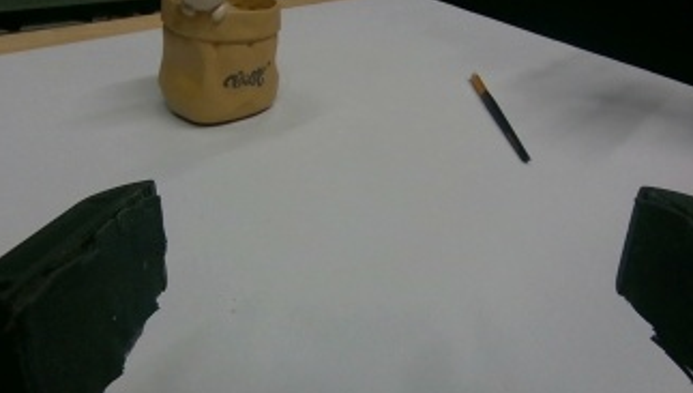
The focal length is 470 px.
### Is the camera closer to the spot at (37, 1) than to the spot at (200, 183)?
no

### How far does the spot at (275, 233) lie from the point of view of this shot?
approx. 24.3 centimetres

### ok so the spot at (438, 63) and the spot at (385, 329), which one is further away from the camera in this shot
the spot at (438, 63)

